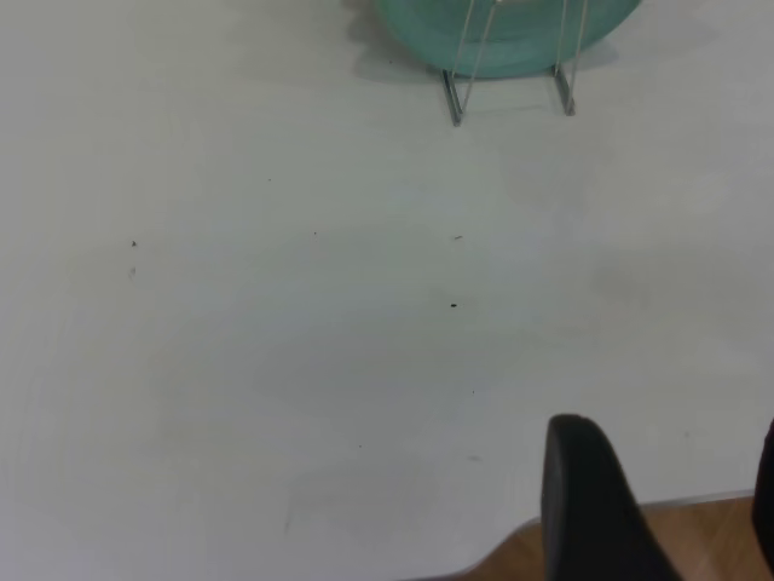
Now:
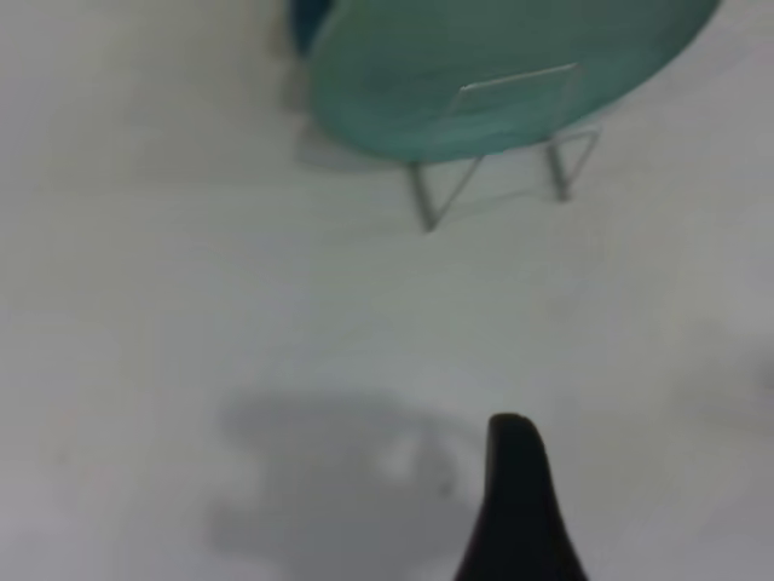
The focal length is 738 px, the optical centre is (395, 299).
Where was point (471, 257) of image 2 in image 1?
[488, 147]
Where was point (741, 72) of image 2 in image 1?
[718, 42]
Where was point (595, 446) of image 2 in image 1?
[588, 294]
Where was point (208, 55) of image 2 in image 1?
[296, 3]
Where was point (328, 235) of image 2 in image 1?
[372, 122]
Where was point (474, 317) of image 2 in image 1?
[487, 189]
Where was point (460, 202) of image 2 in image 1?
[482, 109]
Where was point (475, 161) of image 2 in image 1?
[497, 83]
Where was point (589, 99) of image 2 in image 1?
[588, 25]
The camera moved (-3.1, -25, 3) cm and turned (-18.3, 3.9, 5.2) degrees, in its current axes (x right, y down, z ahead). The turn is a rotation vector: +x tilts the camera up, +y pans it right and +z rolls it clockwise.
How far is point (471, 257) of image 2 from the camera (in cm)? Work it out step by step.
In image 1: (488, 147)
Lens distortion: small
With the camera's turn undone = (488, 147) rotated by (18.3, -3.9, -5.2) degrees = (418, -131)
Disparity in y = -131 − 257 = -388 px
Pixels from centre = -131 − 299 = -430 px
Depth = (focal length × move down − pixels from centre × move ahead) / disparity = (738 × (-25) − (-430) × 3) / (-388) = (-18450 − (-1290)) / (-388) = -17160 / (-388) = 44.2 cm
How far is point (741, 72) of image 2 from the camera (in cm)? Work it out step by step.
In image 1: (718, 42)
Lens distortion: small
With the camera's turn undone = (718, 42) rotated by (18.3, -3.9, -5.2) degrees = (675, -287)
Disparity in y = -287 − 72 = -359 px
Pixels from centre = -287 − 299 = -586 px
Depth = (focal length × move down − pixels from centre × move ahead) / disparity = (738 × (-25) − (-586) × 3) / (-359) = (-18450 − (-1758)) / (-359) = -16692 / (-359) = 46.5 cm
